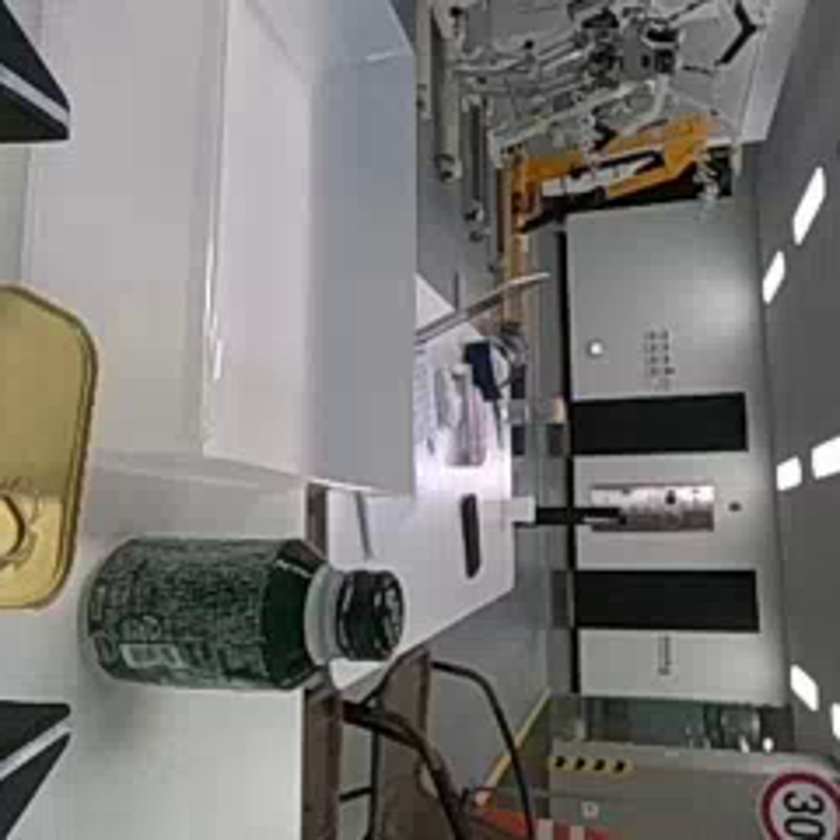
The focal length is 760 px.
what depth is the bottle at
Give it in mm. 309 millimeters
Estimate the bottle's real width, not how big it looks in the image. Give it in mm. 61 millimeters
